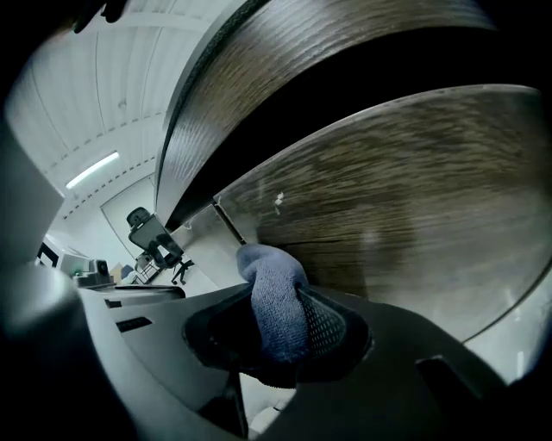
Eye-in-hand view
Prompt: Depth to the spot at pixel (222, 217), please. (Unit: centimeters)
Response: Around 13.5cm.

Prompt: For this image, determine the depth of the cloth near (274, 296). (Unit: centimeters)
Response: Around 7.5cm.

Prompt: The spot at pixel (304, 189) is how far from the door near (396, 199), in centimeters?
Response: Around 4.8cm.

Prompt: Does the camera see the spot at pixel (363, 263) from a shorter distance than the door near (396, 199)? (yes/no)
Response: No.

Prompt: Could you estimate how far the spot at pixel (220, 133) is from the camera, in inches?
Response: Around 2.7in.

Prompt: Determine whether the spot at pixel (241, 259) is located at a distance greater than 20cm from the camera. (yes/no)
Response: No.

